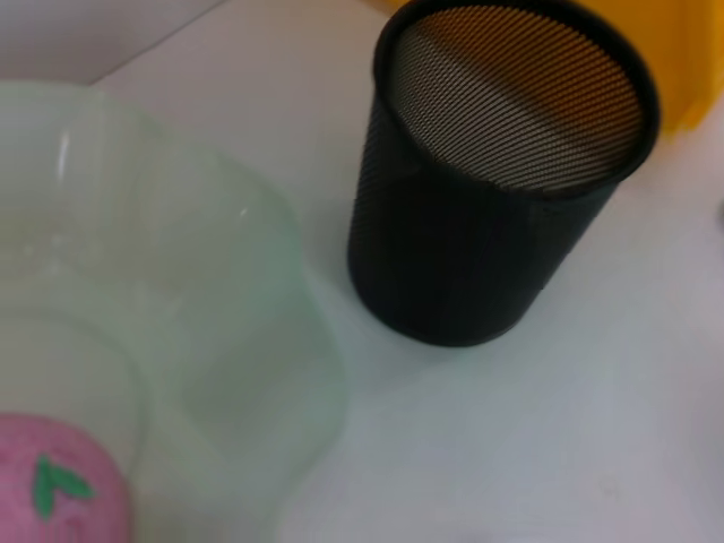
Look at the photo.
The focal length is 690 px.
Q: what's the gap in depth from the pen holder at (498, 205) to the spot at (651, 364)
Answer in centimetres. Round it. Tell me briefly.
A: 9 cm, approximately.
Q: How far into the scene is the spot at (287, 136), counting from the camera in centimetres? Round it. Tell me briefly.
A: Depth: 32 cm.
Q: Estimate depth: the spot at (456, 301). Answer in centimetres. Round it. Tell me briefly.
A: 24 cm.
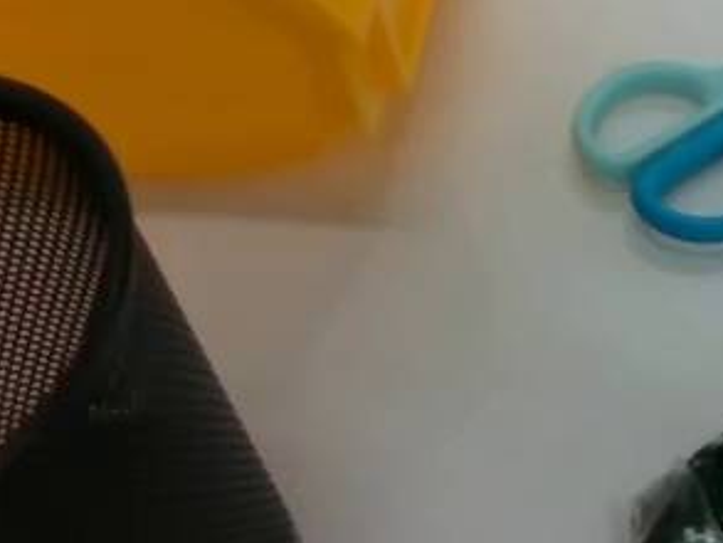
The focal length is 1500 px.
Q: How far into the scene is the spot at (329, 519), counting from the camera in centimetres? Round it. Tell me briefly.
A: Depth: 29 cm.
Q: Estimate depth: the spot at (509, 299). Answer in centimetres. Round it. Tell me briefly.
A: 31 cm.
